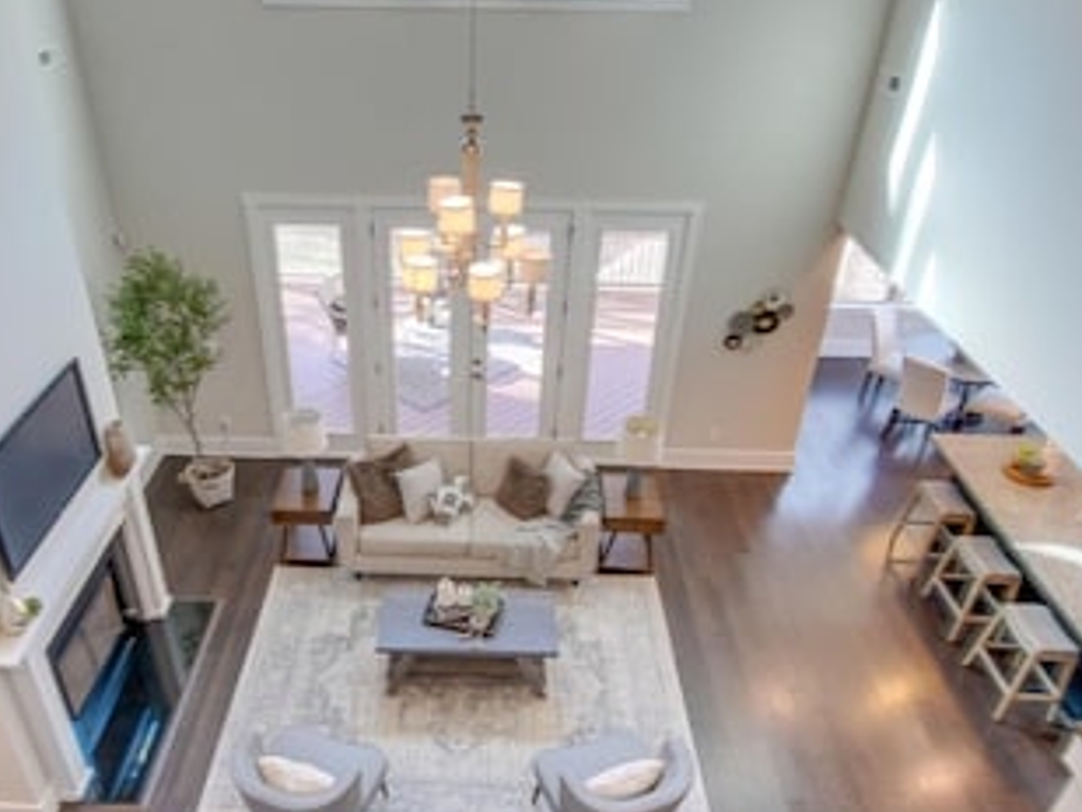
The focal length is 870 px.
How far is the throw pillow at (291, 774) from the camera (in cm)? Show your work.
Edge pixels: (256, 767), (334, 787)
True size ≈ 38.1 cm
Size in the image = √((334 - 256)² + (787 - 767)²) = 81 px
Depth = focal length · true size / size in the image = 870 · 38.1 / 81 = 409.2 cm
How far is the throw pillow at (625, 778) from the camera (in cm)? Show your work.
Edge pixels: (586, 791), (666, 768)
True size ≈ 39.4 cm
Size in the image = √((666 - 586)² + (791 - 768)²) = 83 px
Depth = focal length · true size / size in the image = 870 · 39.4 / 83 = 413.0 cm
